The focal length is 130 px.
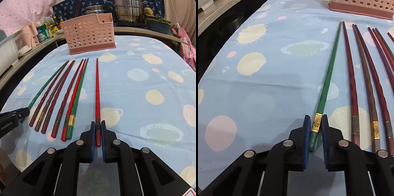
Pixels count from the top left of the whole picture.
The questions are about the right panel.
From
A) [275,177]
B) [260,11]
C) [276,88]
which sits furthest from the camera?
[260,11]

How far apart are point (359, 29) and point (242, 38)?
0.232 meters

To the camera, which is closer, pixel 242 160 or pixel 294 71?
pixel 242 160

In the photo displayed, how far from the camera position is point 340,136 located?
3.47 inches

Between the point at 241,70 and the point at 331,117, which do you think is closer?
the point at 331,117

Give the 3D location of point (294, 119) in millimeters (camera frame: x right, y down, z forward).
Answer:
(-1, 23, 133)

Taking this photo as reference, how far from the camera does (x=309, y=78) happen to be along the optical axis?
0.156 m

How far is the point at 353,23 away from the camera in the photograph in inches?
8.38

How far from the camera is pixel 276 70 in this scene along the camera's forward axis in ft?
0.548

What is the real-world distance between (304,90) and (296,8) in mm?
244

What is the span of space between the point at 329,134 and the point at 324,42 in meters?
0.151

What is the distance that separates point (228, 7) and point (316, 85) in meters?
0.292

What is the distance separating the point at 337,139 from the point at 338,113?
0.049m

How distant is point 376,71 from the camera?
0.490 feet

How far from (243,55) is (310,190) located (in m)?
0.208

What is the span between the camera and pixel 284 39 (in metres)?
0.200

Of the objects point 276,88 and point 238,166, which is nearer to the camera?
point 238,166

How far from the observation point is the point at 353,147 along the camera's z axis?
0.070 m

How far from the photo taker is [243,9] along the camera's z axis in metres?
0.435

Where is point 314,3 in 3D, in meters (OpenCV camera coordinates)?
(0.042, -0.256, 0.278)

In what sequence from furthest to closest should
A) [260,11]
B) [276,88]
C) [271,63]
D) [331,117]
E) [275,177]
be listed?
[260,11]
[271,63]
[276,88]
[331,117]
[275,177]

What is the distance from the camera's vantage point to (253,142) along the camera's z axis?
125mm

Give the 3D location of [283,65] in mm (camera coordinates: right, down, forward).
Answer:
(-17, -44, 171)
